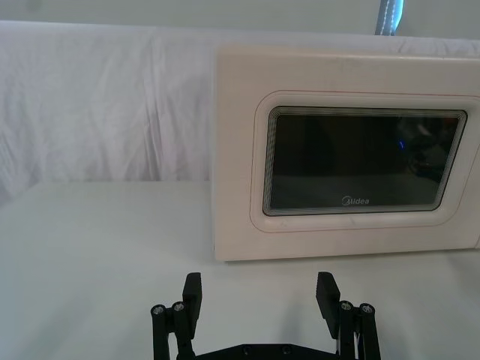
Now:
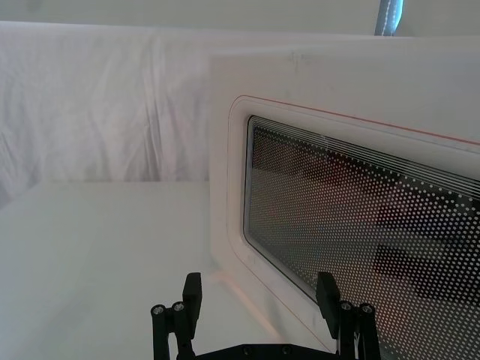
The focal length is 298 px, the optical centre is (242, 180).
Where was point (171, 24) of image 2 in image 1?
[171, 23]
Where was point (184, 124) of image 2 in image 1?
[184, 124]
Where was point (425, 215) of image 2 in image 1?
moved
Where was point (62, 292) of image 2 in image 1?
[63, 292]
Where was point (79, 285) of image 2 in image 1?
[80, 285]
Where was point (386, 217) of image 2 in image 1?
moved
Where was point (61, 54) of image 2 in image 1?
[61, 53]
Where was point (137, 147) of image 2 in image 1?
[137, 146]
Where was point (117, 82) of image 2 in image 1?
[117, 81]
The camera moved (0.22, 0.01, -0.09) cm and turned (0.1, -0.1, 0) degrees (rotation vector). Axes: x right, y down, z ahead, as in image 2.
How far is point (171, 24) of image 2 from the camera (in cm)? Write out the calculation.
Match in image 1: (171, 23)
Lens distortion: small
Without the rotation = (171, 23) rotated by (-0.1, 0.1, 0) degrees = (172, 24)
Parallax in x = 172 − 171 = 1 px, too small to triangulate
Estimated depth ≈ 79.4 cm
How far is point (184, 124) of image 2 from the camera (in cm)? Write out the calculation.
Match in image 1: (184, 124)
Lens distortion: small
Without the rotation = (184, 124) rotated by (-0.1, 0.1, 0) degrees = (185, 125)
Parallax in x = 185 − 184 = 1 px, too small to triangulate
Estimated depth ≈ 65.6 cm
